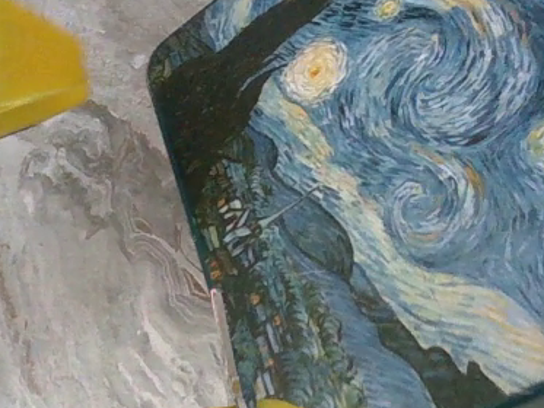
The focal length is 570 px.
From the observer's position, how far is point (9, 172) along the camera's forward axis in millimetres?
385

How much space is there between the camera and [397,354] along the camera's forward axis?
0.142 meters

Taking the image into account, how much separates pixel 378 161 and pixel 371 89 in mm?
24

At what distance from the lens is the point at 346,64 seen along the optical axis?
181 mm

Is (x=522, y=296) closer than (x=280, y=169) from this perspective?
Yes

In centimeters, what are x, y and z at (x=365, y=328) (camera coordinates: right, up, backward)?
(2.4, -3.2, -14.8)

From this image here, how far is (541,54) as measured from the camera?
0.151 m

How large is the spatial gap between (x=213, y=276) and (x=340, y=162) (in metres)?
0.052

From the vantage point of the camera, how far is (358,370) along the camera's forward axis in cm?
14.5

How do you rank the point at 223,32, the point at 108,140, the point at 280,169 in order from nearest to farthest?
the point at 280,169 < the point at 223,32 < the point at 108,140

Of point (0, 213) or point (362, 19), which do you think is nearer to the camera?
point (362, 19)

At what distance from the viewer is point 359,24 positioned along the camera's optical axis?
0.184 m

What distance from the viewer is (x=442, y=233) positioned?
0.148 meters

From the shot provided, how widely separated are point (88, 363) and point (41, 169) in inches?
5.64

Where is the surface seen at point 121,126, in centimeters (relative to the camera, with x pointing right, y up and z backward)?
(-9.1, 4.7, -34.2)

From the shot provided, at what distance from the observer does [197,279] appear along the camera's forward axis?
275 millimetres

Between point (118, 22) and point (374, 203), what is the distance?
0.933 ft

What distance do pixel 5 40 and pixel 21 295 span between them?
0.218m

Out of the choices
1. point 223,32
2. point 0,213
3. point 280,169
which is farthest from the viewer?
point 0,213

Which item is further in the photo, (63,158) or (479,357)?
(63,158)

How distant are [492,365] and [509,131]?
0.059 meters

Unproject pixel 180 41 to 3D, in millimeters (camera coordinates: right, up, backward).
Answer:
(-37, 64, -225)

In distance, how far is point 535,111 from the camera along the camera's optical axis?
0.482 ft
